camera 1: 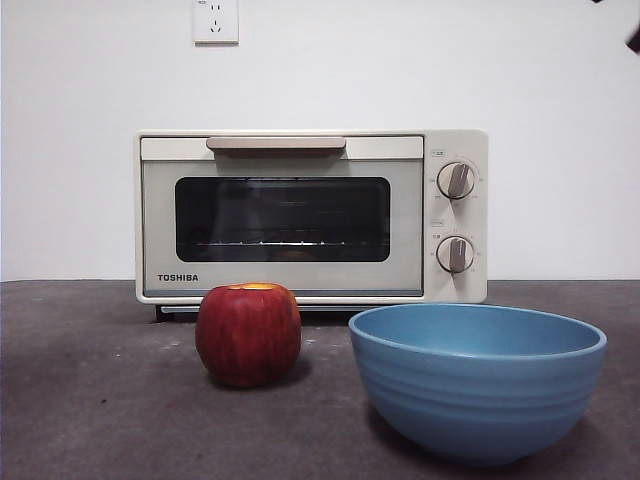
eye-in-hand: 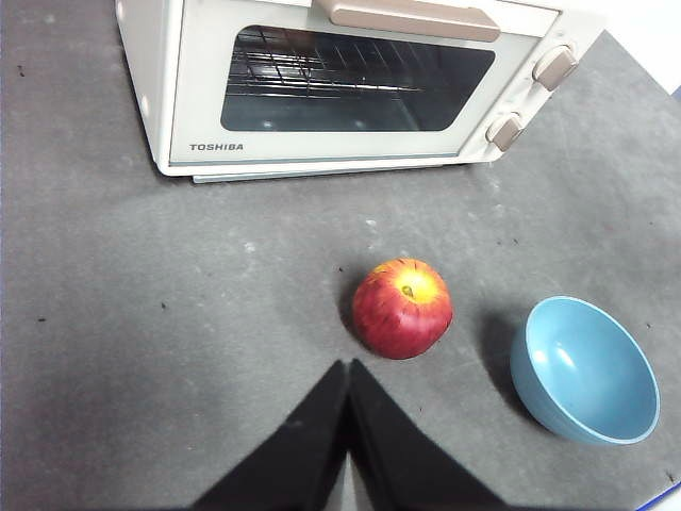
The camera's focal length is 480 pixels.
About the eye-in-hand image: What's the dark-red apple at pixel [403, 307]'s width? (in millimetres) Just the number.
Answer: 77
